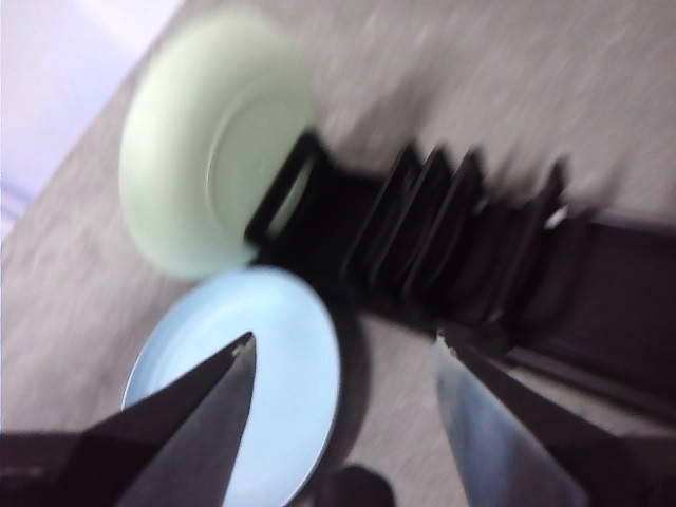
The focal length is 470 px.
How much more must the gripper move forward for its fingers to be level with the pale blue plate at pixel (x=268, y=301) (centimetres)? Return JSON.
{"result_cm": 24.5}
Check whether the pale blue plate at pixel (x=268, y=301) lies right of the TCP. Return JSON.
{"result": false}
